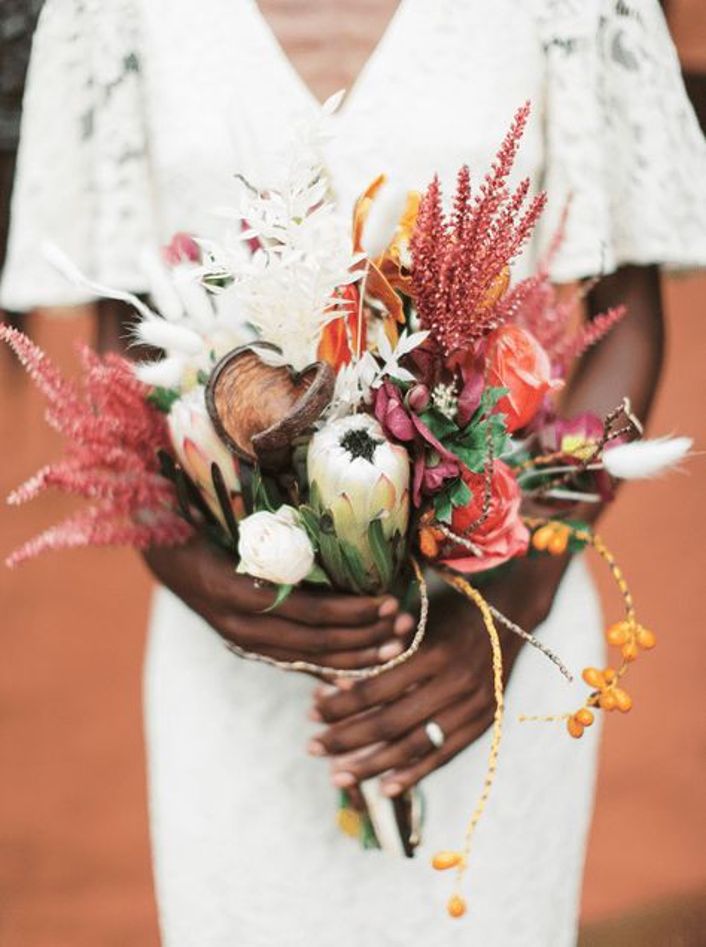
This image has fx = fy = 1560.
Q: ok so the surface at [61, 179] and the red astilbe plume at [472, 249], which one is further away from the camera in this shot
A: surface at [61, 179]
Q: Please estimate how far the brown dried pod at [265, 404] lies from the red astilbe plume at [472, 249]. In inches, please. Just the number.
A: 7.4
Q: Of the surface at [592, 0] and the orange berry sprig at [614, 635], which lies nearer to the camera?
A: orange berry sprig at [614, 635]
Q: Is the brown dried pod at [265, 404] farther from the camera than the surface at [191, 222], or is it the other way around?
A: surface at [191, 222]
Q: How distant is the surface at [553, 441] from the orange berry sprig at [614, 635] in inches? Just the number.
A: 7.2
Q: What's the depth of the surface at [553, 441] in this frame in inches? Just the number.
A: 46.7
